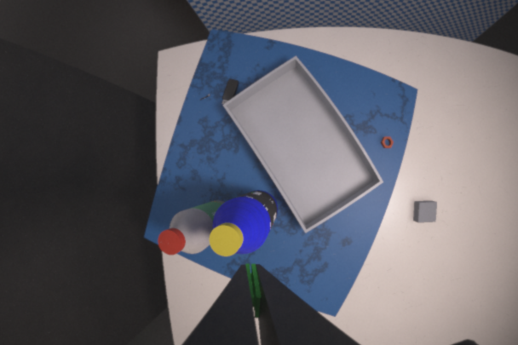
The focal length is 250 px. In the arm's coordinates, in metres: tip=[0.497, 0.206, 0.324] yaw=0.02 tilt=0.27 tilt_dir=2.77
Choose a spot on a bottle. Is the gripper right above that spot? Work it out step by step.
Bottle: pixel (245, 221)
Spot straight below the gripper: (281, 205)
Error right in the image ≈ -0.027 m
Error up in the image ≈ 0.006 m, ignoring height (the point only appears below the landing spot because of the viewpoint)
Image right, in the arm's axes = (cos(yaw), sin(yaw)) = (cos(0.02), sin(0.02)) = (1.000, 0.020)
Image up, in the arm's axes = (-sin(yaw), cos(yaw)) = (-0.020, 1.000)
Move = error right × image right + error up × image up = -0.027 × (1.000, 0.020) + 0.006 × (-0.020, 1.000) = (-0.027, 0.005) m
Target = tip + move = (0.497, 0.206) + (-0.027, 0.005) = (0.470, 0.211) m
Distance to move = √((-0.027)² + 0.005²) = 0.027 m
Lined up (within 0.02 m)? 0.027 ≥ 0.02, so no
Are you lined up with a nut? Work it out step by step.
Nut: pixel (383, 142)
Spot straight below the gripper: (281, 205)
Error right in the image ≈ 0.179 m
Error up in the image ≈ 0.110 m
Image right, in the arm's axes = (cos(yaw), sin(yaw)) = (cos(0.02), sin(0.02)) = (1.000, 0.020)
Image up, in the arm's axes = (-sin(yaw), cos(yaw)) = (-0.020, 1.000)
Move = error right × image right + error up × image up = 0.179 × (1.000, 0.020) + 0.110 × (-0.020, 1.000) = (0.177, 0.114) m
Target = tip + move = (0.497, 0.206) + (0.177, 0.114) = (0.674, 0.320) m
Distance to move = √(0.177² + 0.114²) = 0.211 m
Lined up (within 0.02 m)? 0.211 ≥ 0.02, so no
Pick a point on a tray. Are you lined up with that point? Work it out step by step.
Tray: pixel (303, 143)
Spot straight below the gripper: (281, 205)
Error right in the image ≈ 0.037 m
Error up in the image ≈ 0.106 m
Image right, in the arm's axes = (cos(yaw), sin(yaw)) = (cos(0.02), sin(0.02)) = (1.000, 0.020)
Image up, in the arm's axes = (-sin(yaw), cos(yaw)) = (-0.020, 1.000)
Move = error right × image right + error up × image up = 0.037 × (1.000, 0.020) + 0.106 × (-0.020, 1.000) = (0.035, 0.107) m
Target = tip + move = (0.497, 0.206) + (0.035, 0.107) = (0.532, 0.313) m
Distance to move = √(0.035² + 0.107²) = 0.113 m
Lined up (within 0.02 m)? 0.113 ≥ 0.02, so no
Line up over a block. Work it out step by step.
Block: pixel (425, 211)
Spot straight below the gripper: (281, 205)
Error right in the image ≈ 0.261 m
Error up in the image ≈ -0.005 m
Image right, in the arm's axes = (cos(yaw), sin(yaw)) = (cos(0.02), sin(0.02)) = (1.000, 0.020)
Image up, in the arm's axes = (-sin(yaw), cos(yaw)) = (-0.020, 1.000)
Move = error right × image right + error up × image up = 0.261 × (1.000, 0.020) + (-0.005) × (-0.020, 1.000) = (0.261, 0.000) m
Target = tip + move = (0.497, 0.206) + (0.261, 0.000) = (0.758, 0.206) m
Distance to move = √(0.261² + 0.000²) = 0.261 m
Already lined up (within 0.02 m)? 0.261 ≥ 0.02, so no
